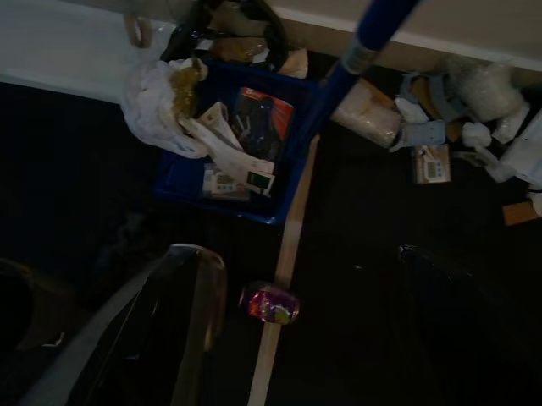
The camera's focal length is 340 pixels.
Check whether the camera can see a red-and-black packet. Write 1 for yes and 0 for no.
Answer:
1
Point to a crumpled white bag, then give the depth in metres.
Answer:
column 152, row 106, 0.58 meters
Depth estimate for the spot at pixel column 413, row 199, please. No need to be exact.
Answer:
roughly 0.65 meters
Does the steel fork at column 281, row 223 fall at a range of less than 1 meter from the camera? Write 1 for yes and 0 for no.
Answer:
I can't answer that: there isn't a steel fork in the photo.
